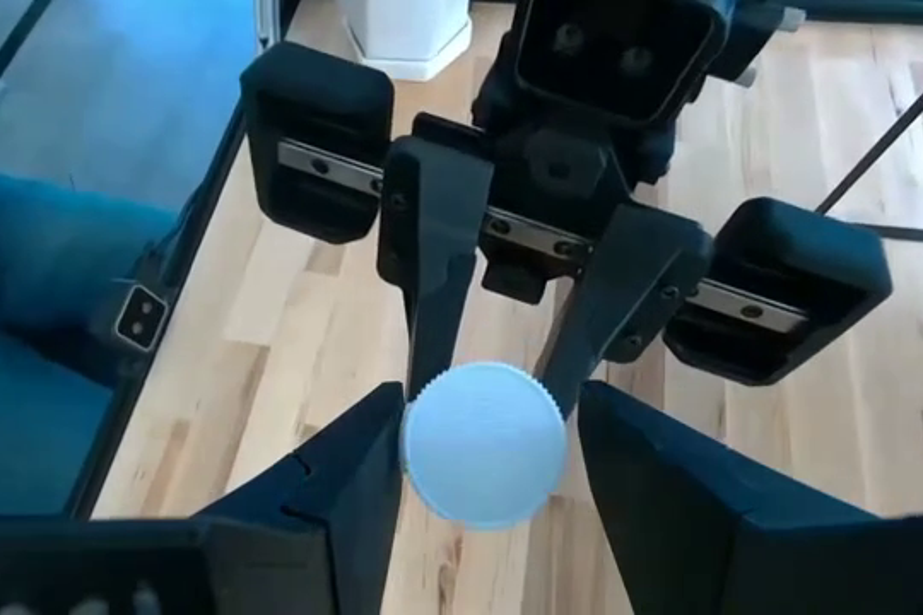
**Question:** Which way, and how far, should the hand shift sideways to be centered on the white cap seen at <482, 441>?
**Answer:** 5mm to the left

